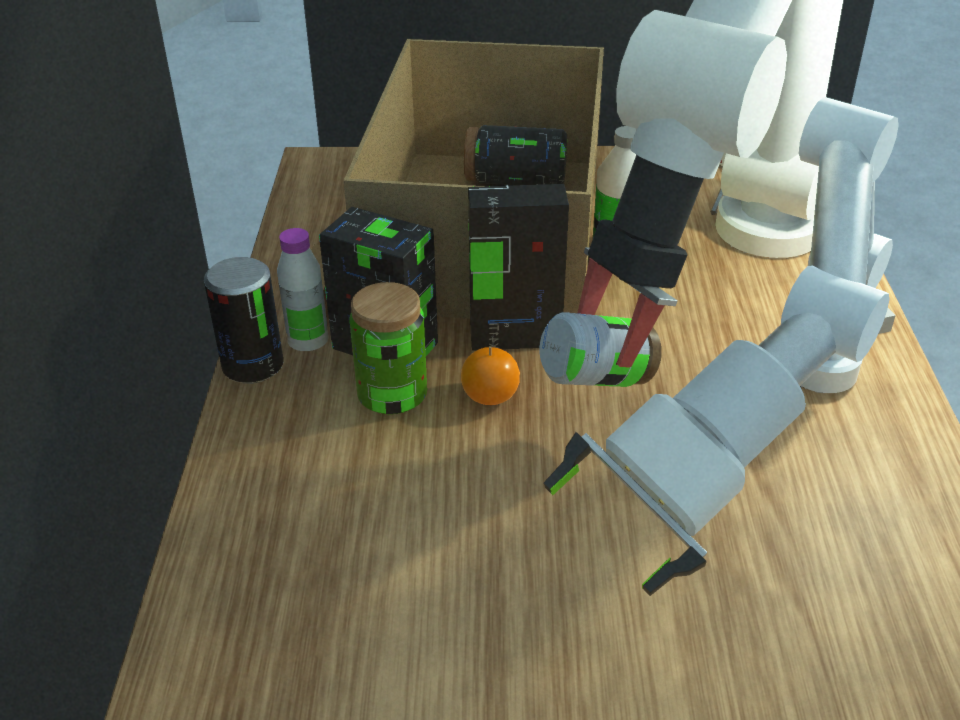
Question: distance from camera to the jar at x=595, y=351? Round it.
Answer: 1.0 m

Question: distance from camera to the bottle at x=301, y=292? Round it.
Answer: 1.1 m

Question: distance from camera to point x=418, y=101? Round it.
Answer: 1.5 m

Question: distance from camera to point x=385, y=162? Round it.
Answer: 1.3 m

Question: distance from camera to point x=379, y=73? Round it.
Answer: 1.8 m

